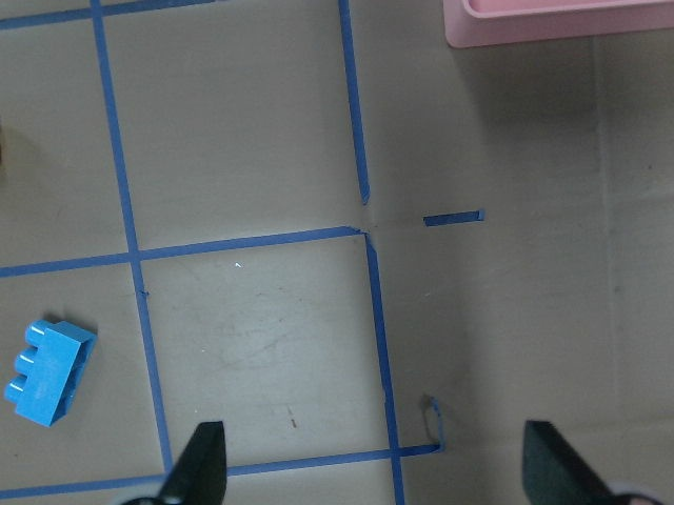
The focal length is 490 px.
Depth of the spot at (360, 177) from the viewer?
1. 479 mm 2. 243 mm
Answer:
1. 479 mm
How far is the spot at (136, 300) from me, looking through this camera?
1. 496 mm 2. 839 mm
Answer:
1. 496 mm
Tell me the distance between the camera and the spot at (296, 43).
1. 240 mm 2. 471 mm
Answer:
2. 471 mm
For this image, determine the depth of the spot at (541, 167).
1. 484 mm 2. 117 mm 3. 238 mm
Answer:
1. 484 mm
How far does the camera sit from the spot at (638, 346)?
1. 503 mm 2. 1014 mm
Answer:
1. 503 mm
